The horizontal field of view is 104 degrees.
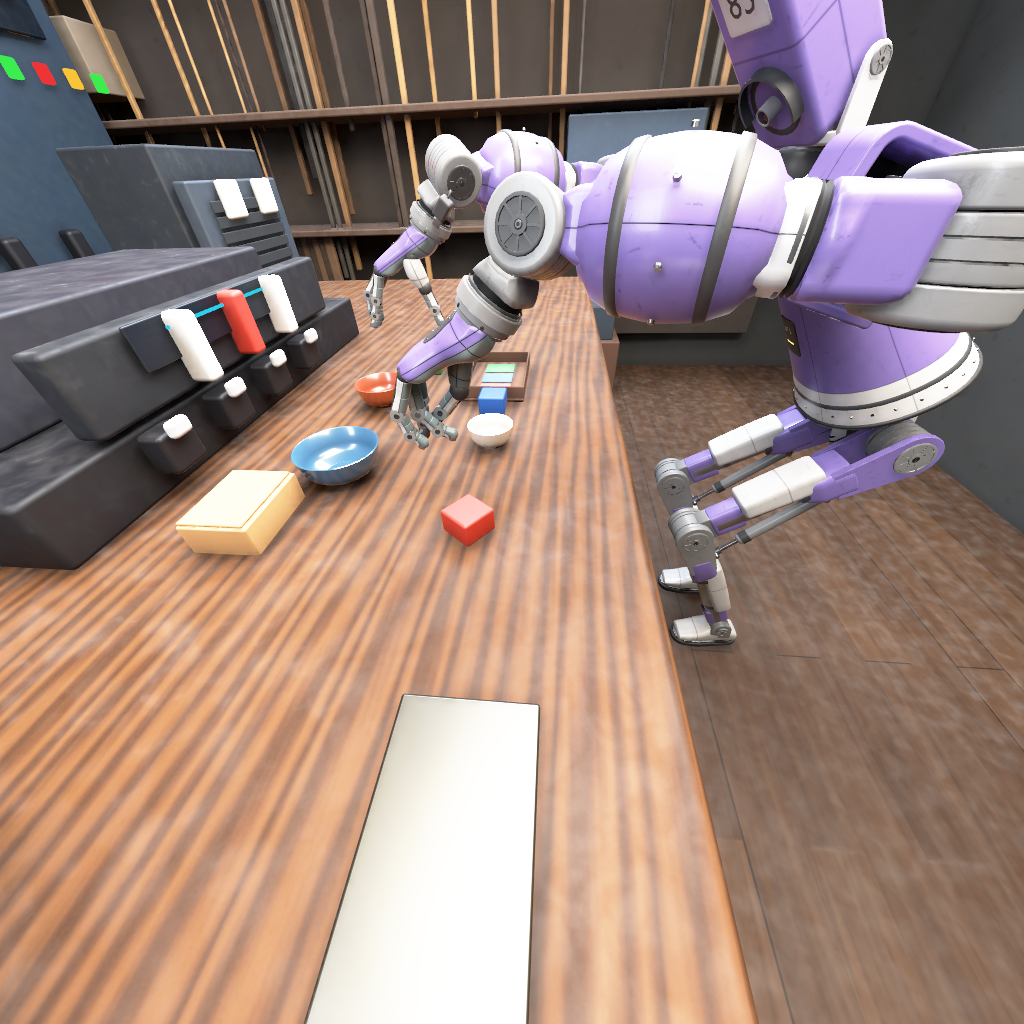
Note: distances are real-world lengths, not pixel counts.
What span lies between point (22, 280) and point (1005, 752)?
225.4 centimetres

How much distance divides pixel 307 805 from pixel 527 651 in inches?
8.24

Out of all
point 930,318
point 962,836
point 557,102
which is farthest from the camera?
point 557,102

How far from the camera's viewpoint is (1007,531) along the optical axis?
1.504m

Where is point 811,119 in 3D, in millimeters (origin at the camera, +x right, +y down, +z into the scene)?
(387, -507, 514)

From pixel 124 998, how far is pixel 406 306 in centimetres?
155.6

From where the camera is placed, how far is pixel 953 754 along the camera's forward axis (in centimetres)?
95.5

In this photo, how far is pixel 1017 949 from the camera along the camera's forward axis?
720 mm

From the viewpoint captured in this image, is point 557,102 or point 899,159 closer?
point 899,159

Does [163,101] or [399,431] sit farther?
[163,101]

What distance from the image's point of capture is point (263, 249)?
4.733 feet

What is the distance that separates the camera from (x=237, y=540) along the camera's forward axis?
480mm

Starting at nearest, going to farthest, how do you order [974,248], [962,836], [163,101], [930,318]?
[974,248], [930,318], [962,836], [163,101]

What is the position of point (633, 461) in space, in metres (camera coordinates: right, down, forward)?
(0.591, -0.246, 1.935)

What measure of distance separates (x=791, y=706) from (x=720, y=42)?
2.512 metres

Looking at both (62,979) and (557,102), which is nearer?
(62,979)

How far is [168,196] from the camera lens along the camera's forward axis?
1150 mm

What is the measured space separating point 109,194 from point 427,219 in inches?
50.75

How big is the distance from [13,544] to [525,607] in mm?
595

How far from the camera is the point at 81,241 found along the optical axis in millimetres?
1730

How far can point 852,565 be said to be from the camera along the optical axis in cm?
140.3

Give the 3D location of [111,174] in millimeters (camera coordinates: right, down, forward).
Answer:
(-1135, -956, 1127)

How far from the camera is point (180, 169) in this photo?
46.43 inches
